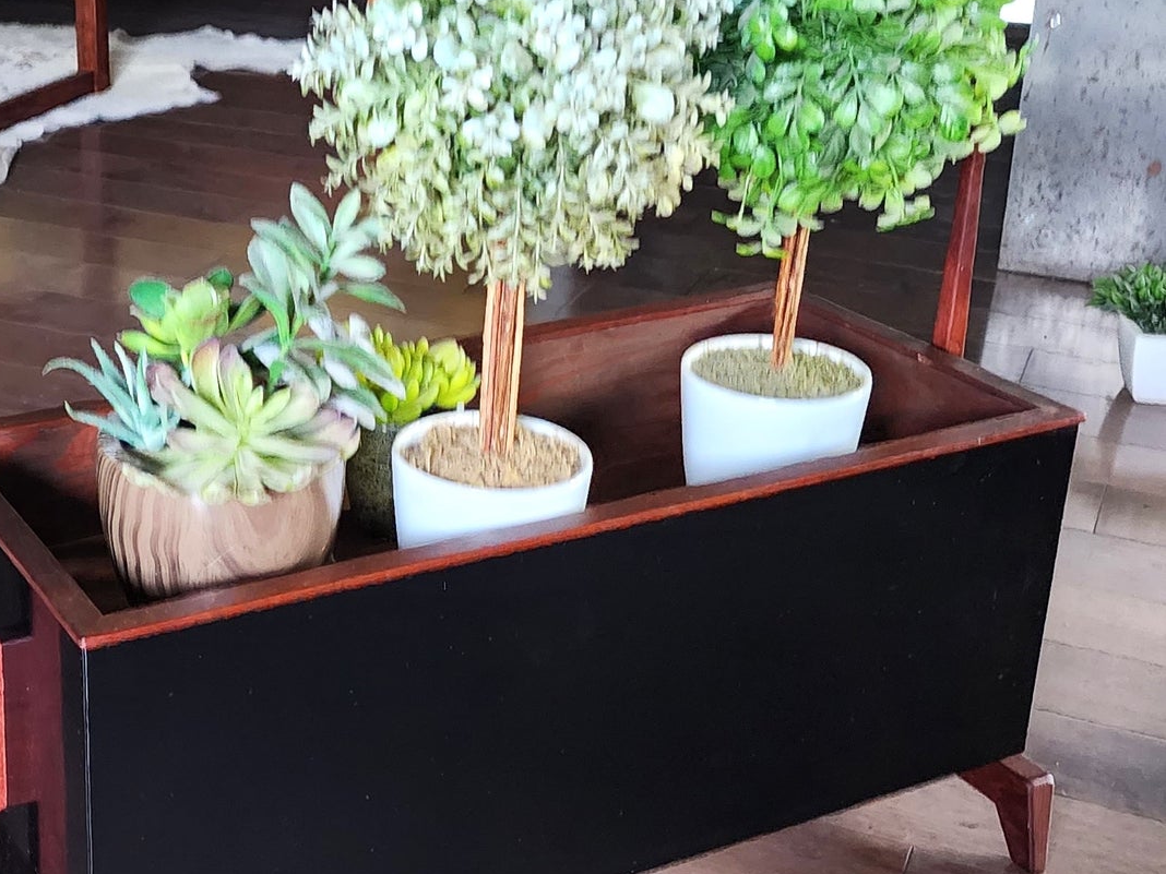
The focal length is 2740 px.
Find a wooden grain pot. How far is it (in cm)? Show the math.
Pixel: (209, 531)
Opposite edges: (103, 526), (333, 534)
Apparent size = sqrt((333 - 103)^2 + (534 - 526)^2) = 230 px
Physical size: about 16.6 cm
Depth = focal length * physical size / apparent size = 2740 * 16.6 / 230 = 197.8 cm
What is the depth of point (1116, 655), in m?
2.502
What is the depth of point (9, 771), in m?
2.025
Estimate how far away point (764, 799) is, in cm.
214.6
